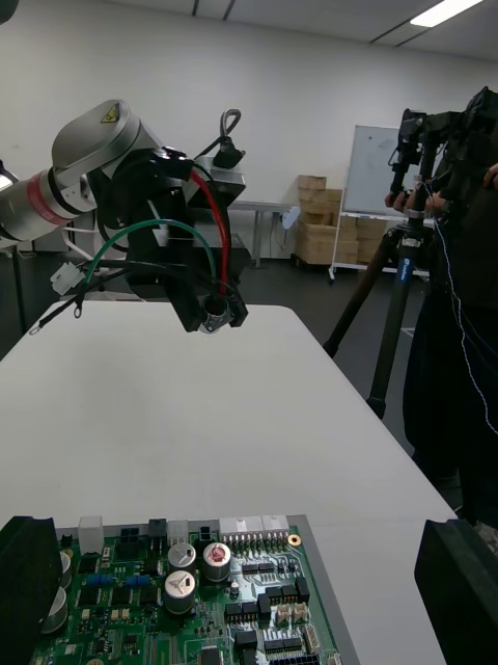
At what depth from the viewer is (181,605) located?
23.0cm

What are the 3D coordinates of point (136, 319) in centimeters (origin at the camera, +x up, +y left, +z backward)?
(3.9, 29.0, -111.0)

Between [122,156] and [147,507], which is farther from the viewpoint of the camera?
[147,507]

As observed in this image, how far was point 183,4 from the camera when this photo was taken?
3878 mm

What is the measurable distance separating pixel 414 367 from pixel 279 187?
3656 mm

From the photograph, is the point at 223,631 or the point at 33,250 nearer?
the point at 223,631

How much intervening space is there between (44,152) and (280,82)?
2606 millimetres

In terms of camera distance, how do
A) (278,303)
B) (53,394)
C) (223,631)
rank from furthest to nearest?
(278,303) > (53,394) > (223,631)

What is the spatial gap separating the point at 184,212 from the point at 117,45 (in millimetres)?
4731

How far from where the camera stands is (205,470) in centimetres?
56.3

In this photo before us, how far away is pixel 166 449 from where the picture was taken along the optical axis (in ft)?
1.963

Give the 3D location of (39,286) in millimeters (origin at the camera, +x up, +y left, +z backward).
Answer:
(413, 1771, -3534)

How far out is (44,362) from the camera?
0.832 meters

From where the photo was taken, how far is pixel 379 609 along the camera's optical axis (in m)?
0.392

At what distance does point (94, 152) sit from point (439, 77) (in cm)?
551.0

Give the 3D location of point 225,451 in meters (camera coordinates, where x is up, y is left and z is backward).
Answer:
(-0.175, 0.026, -0.606)

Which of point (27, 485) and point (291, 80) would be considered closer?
point (27, 485)

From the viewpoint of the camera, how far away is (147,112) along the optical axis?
420.5cm

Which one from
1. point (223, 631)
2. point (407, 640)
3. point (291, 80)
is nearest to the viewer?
point (223, 631)

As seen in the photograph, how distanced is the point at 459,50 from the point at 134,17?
3.466m

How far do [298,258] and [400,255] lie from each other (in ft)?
13.230

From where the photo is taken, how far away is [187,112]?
424.9 centimetres

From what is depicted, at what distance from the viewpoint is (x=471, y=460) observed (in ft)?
4.472
